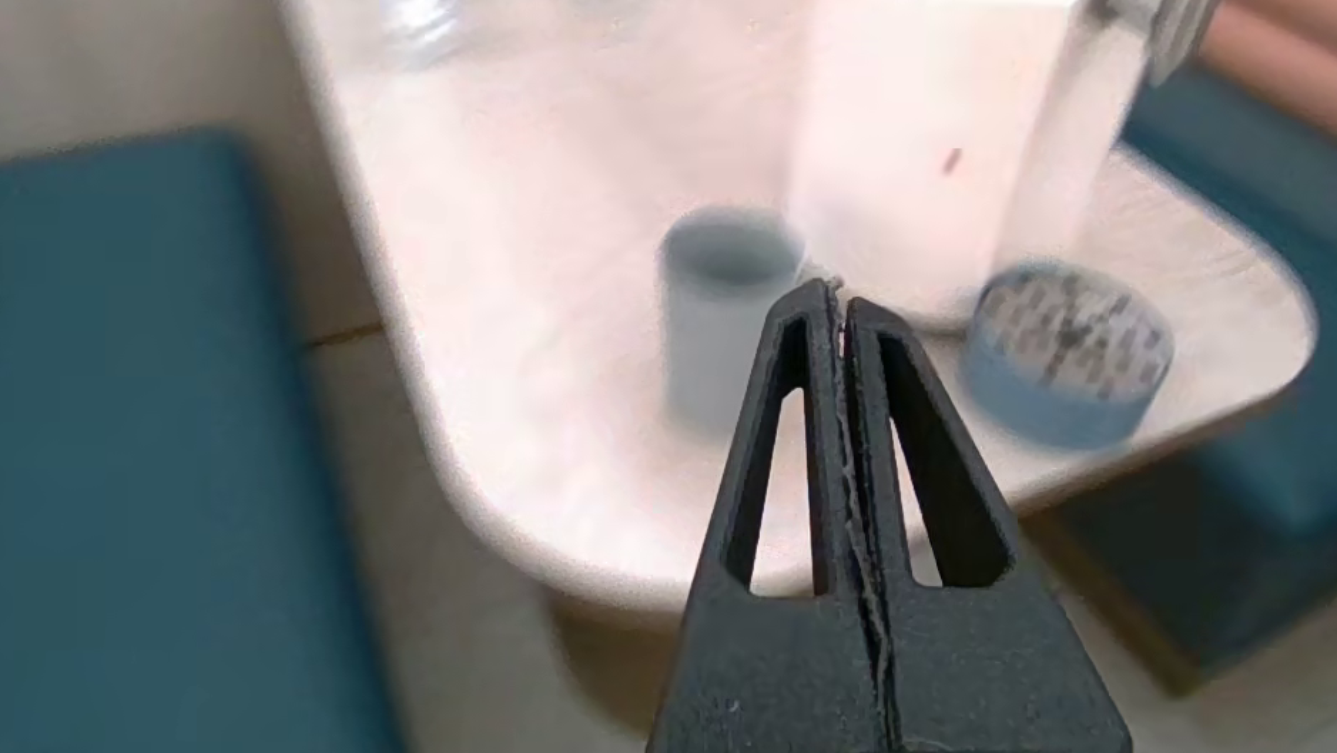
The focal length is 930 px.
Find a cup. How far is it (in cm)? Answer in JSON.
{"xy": [720, 305], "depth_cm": 46.5}
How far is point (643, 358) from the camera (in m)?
0.593
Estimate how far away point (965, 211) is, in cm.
55.5
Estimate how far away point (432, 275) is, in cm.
63.1
